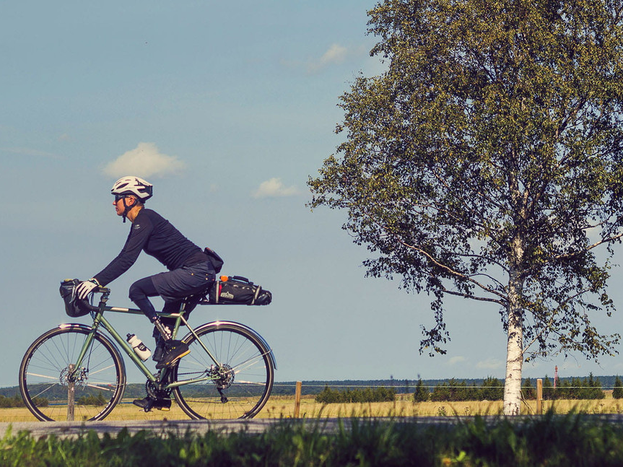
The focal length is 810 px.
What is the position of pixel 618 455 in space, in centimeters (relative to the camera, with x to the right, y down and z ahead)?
(170, 123, 443)

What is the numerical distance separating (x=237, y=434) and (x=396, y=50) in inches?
771

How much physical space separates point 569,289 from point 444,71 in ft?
22.4

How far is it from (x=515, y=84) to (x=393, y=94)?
3568mm

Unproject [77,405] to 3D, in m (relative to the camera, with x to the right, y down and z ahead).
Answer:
(-2.38, 1.75, 8.42)

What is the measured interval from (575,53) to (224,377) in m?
17.1

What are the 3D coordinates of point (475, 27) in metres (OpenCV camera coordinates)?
(4.44, -5.57, 21.87)

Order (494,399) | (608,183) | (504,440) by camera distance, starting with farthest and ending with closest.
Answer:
(494,399) > (608,183) > (504,440)

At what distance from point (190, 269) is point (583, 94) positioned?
1585cm

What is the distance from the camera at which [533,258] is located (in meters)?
20.7

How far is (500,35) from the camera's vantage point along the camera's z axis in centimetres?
2146

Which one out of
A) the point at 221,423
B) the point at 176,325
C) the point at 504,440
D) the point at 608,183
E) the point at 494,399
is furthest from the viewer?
the point at 494,399

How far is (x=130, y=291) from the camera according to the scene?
7983mm

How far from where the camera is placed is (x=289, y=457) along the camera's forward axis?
15.3 ft

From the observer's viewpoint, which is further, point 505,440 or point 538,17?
point 538,17

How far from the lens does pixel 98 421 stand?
25.1 ft

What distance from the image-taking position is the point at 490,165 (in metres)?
20.9

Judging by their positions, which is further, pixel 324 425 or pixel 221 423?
pixel 221 423

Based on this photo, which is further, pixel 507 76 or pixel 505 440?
pixel 507 76

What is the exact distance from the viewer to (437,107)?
69.8ft

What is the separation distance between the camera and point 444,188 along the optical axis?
2178cm

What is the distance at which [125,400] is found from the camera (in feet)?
27.0

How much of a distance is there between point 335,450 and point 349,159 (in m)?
18.3
